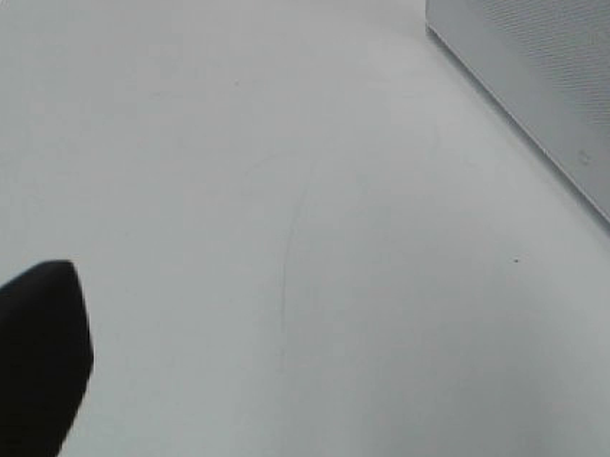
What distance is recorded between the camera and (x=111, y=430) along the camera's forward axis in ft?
1.176

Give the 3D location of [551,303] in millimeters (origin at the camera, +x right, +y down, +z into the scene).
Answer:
(133, 41, 383)

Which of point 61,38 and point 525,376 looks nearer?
point 525,376

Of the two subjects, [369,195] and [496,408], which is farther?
[369,195]

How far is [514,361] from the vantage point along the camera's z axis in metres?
0.366

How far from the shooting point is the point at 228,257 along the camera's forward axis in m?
0.411

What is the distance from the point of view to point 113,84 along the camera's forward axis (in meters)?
0.497

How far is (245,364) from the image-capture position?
0.373 meters

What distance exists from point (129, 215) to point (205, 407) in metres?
0.129

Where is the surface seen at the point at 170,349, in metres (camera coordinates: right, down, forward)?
(-0.068, 0.061, 0.380)

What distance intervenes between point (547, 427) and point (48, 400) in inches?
11.30

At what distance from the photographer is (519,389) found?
35.7 centimetres

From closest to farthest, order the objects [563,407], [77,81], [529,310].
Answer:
[563,407] < [529,310] < [77,81]

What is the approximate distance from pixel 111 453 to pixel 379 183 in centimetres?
20.4

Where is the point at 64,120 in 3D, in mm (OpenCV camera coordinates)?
(-157, -72, 479)

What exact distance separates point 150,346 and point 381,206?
0.150 m

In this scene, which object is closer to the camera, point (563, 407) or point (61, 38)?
point (563, 407)

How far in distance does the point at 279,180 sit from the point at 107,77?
155 mm

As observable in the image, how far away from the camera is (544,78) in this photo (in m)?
0.402

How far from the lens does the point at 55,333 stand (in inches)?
4.53

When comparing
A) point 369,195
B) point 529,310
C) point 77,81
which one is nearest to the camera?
point 529,310

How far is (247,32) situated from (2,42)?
17.5cm

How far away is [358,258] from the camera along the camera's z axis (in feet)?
1.331
